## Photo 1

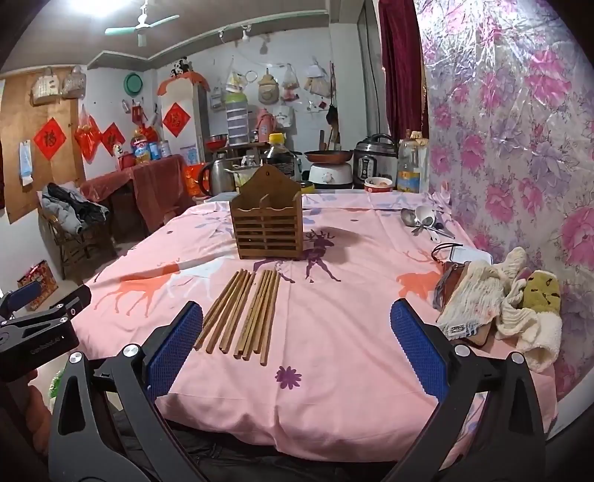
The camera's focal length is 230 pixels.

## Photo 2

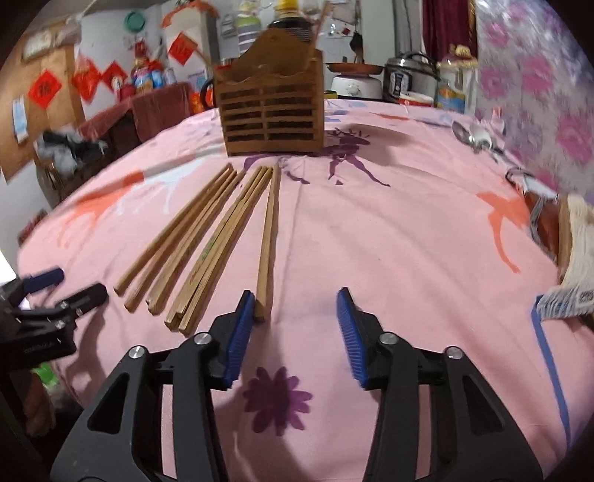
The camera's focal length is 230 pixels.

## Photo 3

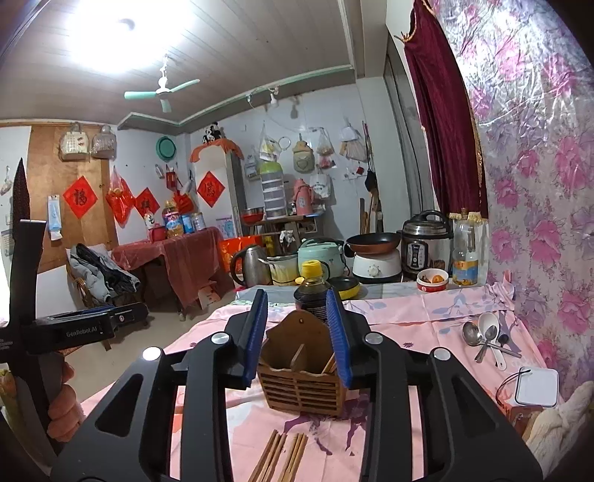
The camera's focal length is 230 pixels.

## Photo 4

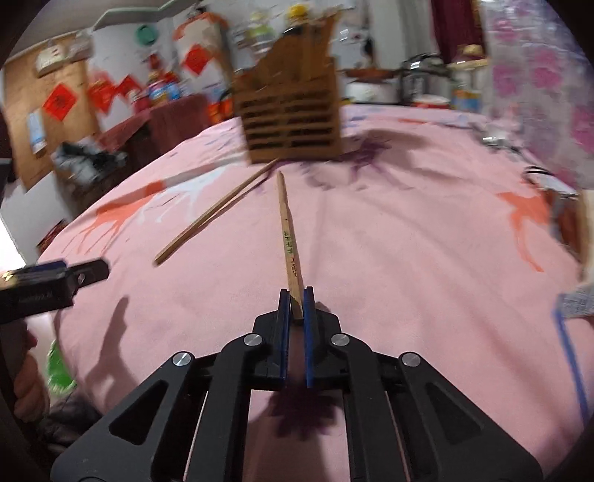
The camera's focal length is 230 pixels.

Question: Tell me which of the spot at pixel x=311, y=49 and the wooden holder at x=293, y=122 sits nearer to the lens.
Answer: The spot at pixel x=311, y=49

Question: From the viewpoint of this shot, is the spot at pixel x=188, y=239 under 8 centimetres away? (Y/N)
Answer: N

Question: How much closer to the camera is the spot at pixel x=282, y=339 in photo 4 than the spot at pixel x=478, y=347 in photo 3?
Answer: 27 centimetres

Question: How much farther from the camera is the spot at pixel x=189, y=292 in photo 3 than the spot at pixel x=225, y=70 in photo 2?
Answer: 156 centimetres

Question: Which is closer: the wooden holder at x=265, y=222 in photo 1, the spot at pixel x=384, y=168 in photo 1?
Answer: The wooden holder at x=265, y=222 in photo 1

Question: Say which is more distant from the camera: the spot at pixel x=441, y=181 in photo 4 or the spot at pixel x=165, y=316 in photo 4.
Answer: The spot at pixel x=441, y=181 in photo 4

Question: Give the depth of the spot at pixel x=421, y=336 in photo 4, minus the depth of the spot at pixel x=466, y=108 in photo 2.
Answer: -42 centimetres

